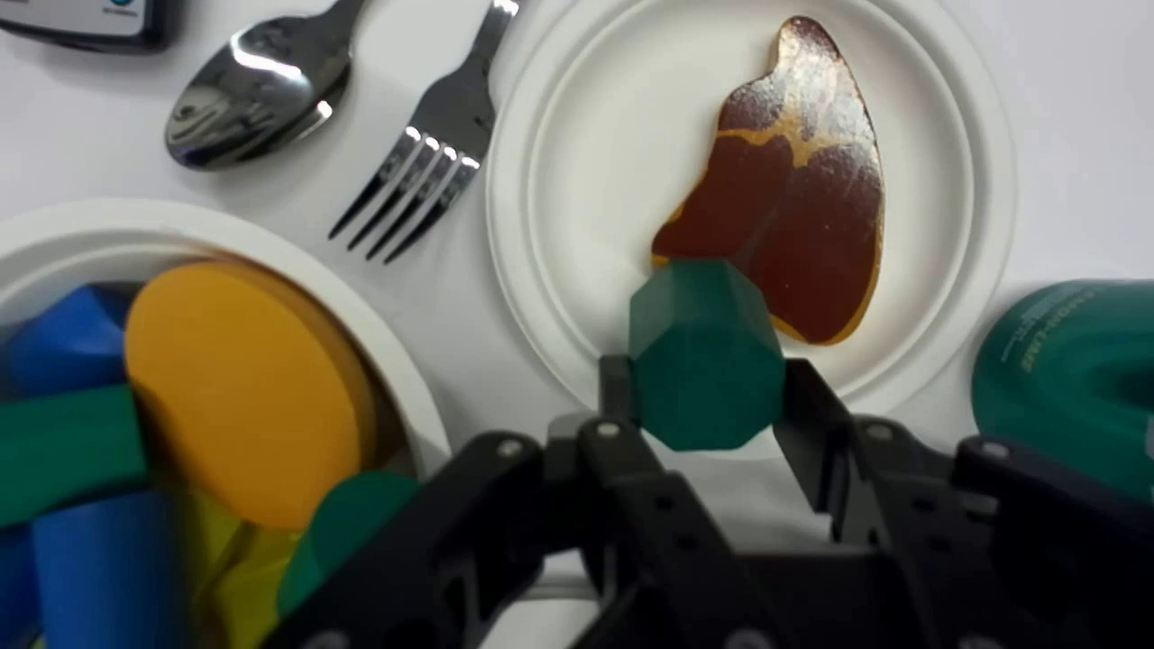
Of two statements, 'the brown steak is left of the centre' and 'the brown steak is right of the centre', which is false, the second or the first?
the first

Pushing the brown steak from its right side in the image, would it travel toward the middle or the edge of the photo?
the middle

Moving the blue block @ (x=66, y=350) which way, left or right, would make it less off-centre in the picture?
right

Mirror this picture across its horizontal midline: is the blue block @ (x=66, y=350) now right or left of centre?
left

